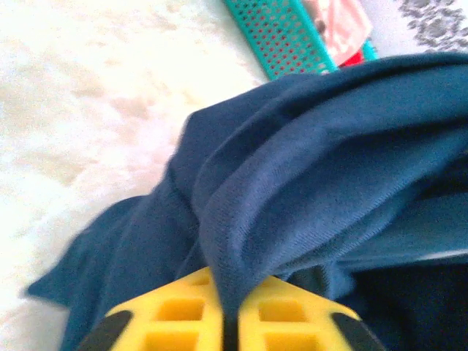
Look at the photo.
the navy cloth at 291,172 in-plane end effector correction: Right by 1.6 cm / up by 4.0 cm.
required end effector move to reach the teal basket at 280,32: Right by 6.8 cm / up by 7.9 cm / forward by 37.8 cm.
